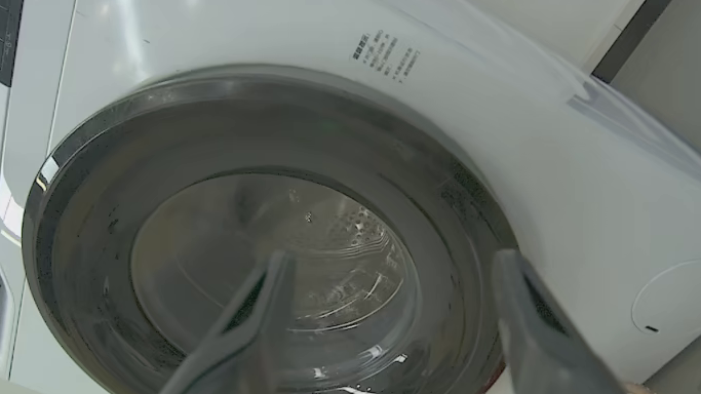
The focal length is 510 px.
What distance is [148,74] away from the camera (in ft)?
1.428

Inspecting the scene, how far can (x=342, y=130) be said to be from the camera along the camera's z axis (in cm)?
40.6

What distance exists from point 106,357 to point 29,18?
35.3cm

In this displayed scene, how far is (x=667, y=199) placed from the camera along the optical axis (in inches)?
18.28

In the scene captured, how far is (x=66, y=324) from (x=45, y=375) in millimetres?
146

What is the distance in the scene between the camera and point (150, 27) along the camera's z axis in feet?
1.364

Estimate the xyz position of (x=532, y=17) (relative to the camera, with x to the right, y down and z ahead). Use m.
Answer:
(0.346, -0.341, 0.978)

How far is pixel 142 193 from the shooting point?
0.466 m

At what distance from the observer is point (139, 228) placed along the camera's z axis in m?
0.502

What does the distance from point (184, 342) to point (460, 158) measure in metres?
0.401

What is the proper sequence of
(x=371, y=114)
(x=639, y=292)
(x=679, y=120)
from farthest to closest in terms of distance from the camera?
(x=679, y=120), (x=639, y=292), (x=371, y=114)

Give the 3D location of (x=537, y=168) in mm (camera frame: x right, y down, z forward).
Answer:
(169, -26, 454)

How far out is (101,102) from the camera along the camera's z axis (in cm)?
45.1

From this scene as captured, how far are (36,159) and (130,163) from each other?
11.2 centimetres

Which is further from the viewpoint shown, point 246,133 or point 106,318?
point 106,318

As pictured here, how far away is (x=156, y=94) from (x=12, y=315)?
37.3 centimetres

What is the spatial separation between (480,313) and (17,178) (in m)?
0.459

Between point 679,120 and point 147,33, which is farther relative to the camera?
point 679,120

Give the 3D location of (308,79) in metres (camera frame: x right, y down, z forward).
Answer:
(-0.031, -0.088, 0.396)

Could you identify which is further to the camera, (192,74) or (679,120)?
(679,120)

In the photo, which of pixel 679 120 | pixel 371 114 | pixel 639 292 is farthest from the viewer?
pixel 679 120

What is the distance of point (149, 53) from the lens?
427 millimetres

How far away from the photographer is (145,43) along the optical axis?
42.3cm
